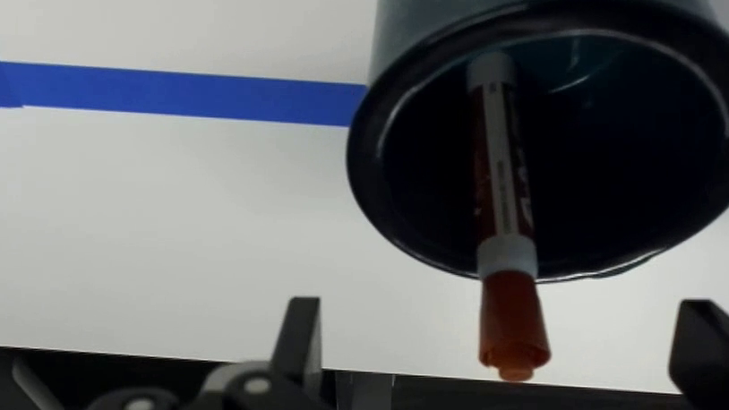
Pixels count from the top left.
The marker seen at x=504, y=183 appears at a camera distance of 7.3 inches.
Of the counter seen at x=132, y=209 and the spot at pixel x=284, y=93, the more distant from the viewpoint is the counter seen at x=132, y=209.
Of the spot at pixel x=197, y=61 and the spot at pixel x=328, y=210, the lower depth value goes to the spot at pixel x=197, y=61.
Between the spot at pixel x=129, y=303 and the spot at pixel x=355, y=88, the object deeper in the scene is the spot at pixel x=129, y=303.
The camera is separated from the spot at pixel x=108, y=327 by 17.1 inches.
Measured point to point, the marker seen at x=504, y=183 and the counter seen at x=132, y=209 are 8.7 inches apart.
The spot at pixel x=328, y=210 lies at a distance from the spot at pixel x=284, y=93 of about 3.0 inches.
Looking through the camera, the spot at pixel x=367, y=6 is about 9.5 inches away.
